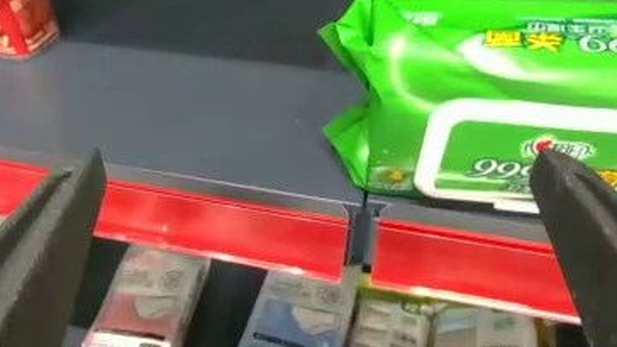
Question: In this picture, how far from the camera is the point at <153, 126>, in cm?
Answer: 36.7 centimetres.

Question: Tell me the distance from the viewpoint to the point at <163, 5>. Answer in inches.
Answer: 19.6 inches.

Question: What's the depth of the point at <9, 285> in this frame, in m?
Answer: 0.086 metres.

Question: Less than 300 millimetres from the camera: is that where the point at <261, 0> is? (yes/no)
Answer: No.

